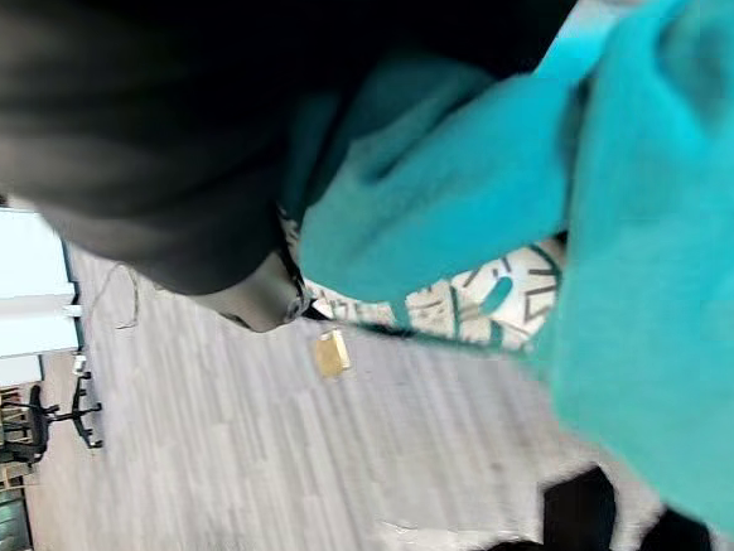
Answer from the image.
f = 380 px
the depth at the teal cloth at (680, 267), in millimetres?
53 millimetres
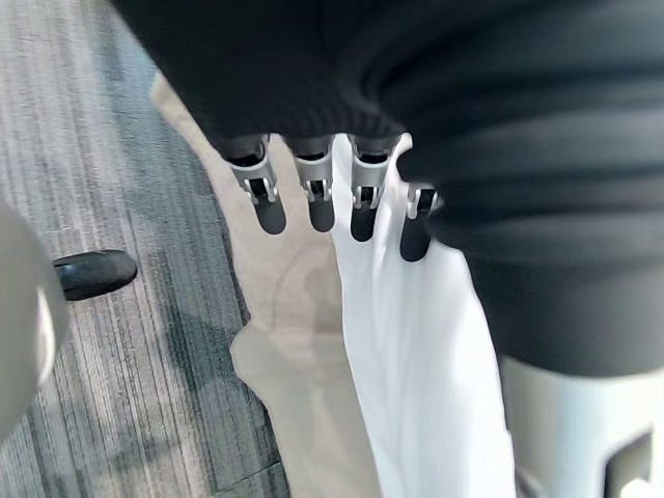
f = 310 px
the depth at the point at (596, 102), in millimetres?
43 millimetres
